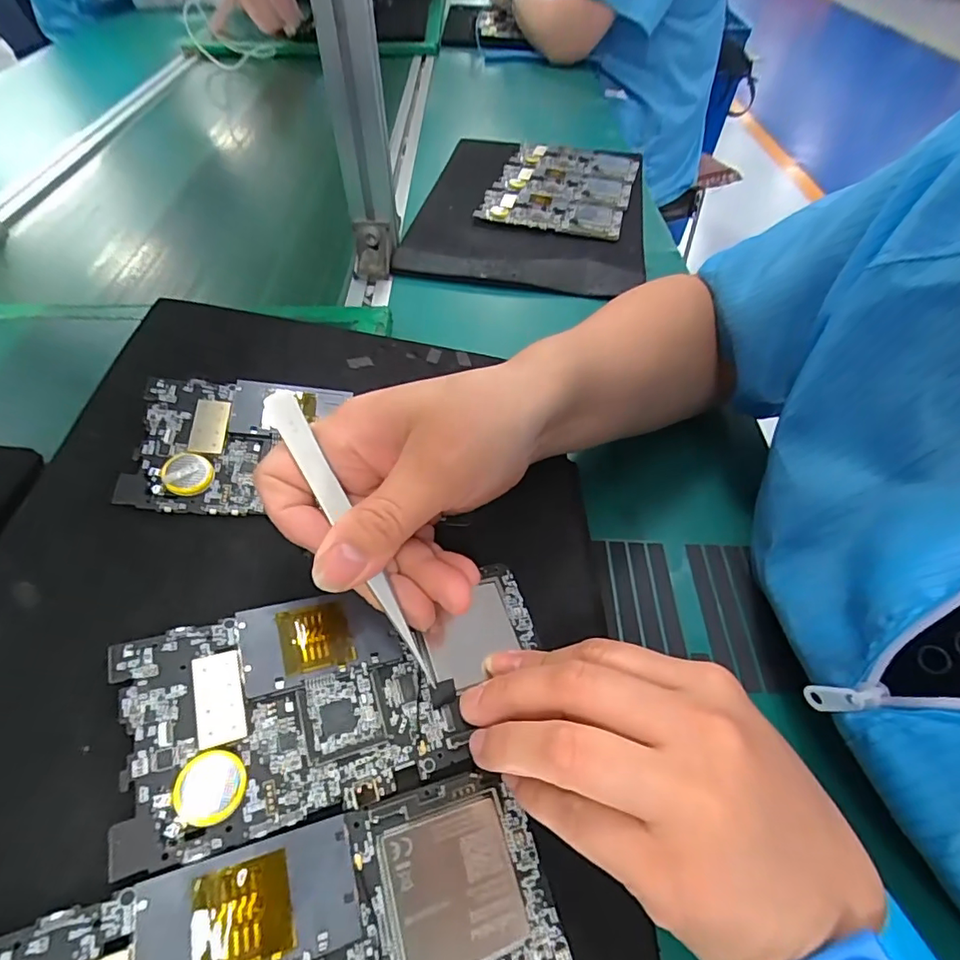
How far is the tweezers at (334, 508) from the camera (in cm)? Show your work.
Opposite edges: (280, 390), (429, 683)
Real size parallel to the image plane ≈ 12.3 cm
Size in pixels = √((429 − 280)² + (683 − 390)²) = 329 px
Focal length ≈ 530 px
Depth = focal length × real size ÷ size in pixels = 530 × 12.3 ÷ 329 = 19.8 cm
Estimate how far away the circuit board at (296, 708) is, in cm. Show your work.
Opposite edges: (127, 760), (537, 642)
Real size parallel to the image plane ≈ 16.2 cm
Size in pixels = √((537 − 127)² + (760 − 642)²) = 427 px
Depth = focal length × real size ÷ size in pixels = 530 × 16.2 ÷ 427 = 20.1 cm
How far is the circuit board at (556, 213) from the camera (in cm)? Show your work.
Opposite edges: (481, 203), (621, 226)
Real size parallel to the image plane ≈ 15.6 cm
Size in pixels = √((621 − 481)² + (226 − 203)²) = 142 px
Depth = focal length × real size ÷ size in pixels = 530 × 15.6 ÷ 142 = 58.2 cm
